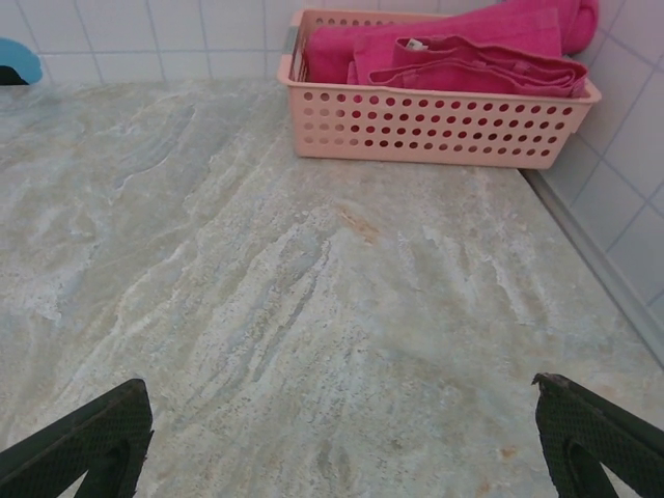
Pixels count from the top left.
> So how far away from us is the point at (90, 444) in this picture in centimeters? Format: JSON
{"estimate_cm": 7.3}
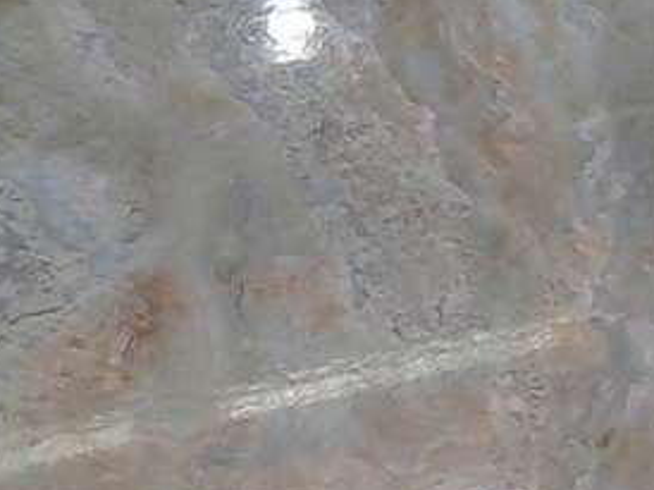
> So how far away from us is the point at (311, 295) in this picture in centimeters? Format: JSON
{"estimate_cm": 18.6}
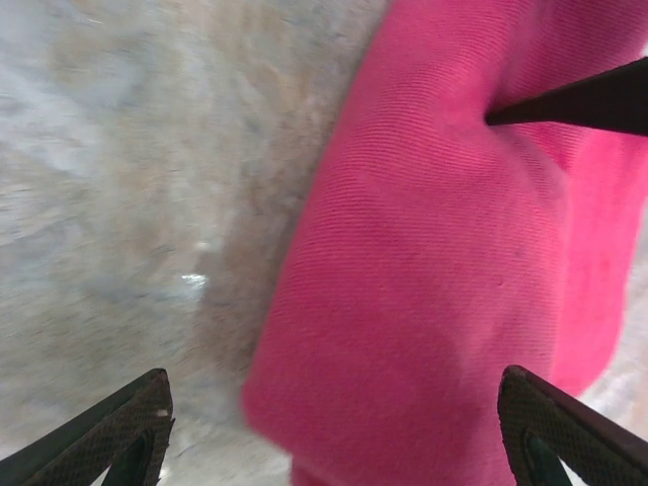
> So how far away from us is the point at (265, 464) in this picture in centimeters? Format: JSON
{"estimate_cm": 14.5}
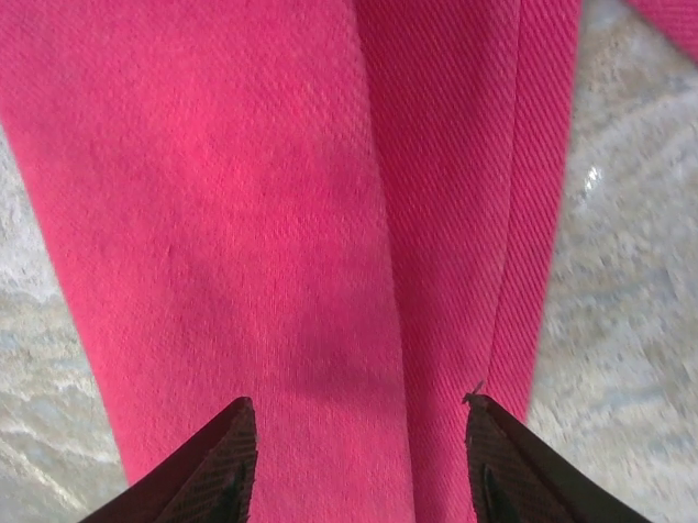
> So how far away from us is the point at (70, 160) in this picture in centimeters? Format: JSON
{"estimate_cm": 13.1}
